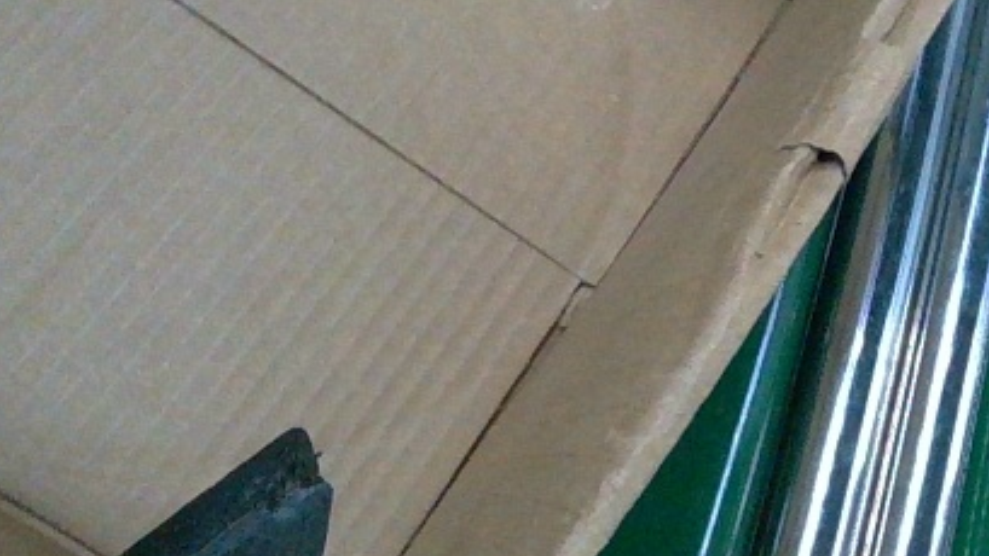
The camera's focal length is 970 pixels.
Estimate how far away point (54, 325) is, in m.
0.282
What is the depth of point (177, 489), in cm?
27.9
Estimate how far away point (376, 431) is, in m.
0.299
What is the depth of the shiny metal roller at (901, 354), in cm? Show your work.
Actual size ≈ 6.5 cm
Opposite edges: (824, 336), (982, 373)
Apparent size = √((982 − 824)² + (373 − 336)²) = 162 px
Distance from the camera = focal length × actual size / apparent size = 970 × 6.5 / 162 = 38.9 cm
